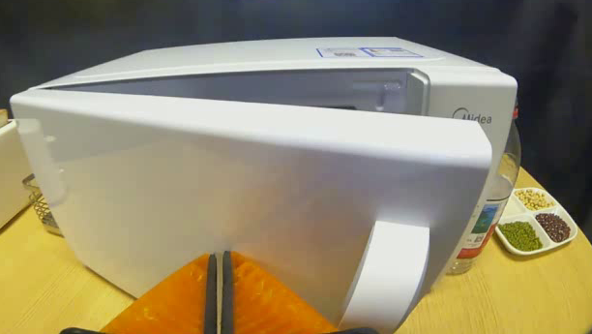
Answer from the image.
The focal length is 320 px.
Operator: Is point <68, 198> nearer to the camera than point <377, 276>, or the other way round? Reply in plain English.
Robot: In the comparison between point <377, 276> and point <68, 198>, the closer to the camera is point <377, 276>.
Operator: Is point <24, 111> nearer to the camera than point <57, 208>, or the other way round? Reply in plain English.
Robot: In the comparison between point <57, 208> and point <24, 111>, the closer to the camera is point <24, 111>.
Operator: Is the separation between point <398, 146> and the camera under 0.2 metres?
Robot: yes
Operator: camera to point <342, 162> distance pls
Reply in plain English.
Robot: The camera sees point <342, 162> at a depth of 0.105 metres.
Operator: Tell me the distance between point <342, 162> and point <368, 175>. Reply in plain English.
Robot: The Euclidean distance from point <342, 162> to point <368, 175> measures 0.010 metres.
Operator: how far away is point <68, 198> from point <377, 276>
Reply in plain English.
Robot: Point <377, 276> and point <68, 198> sit about 0.232 metres from each other.
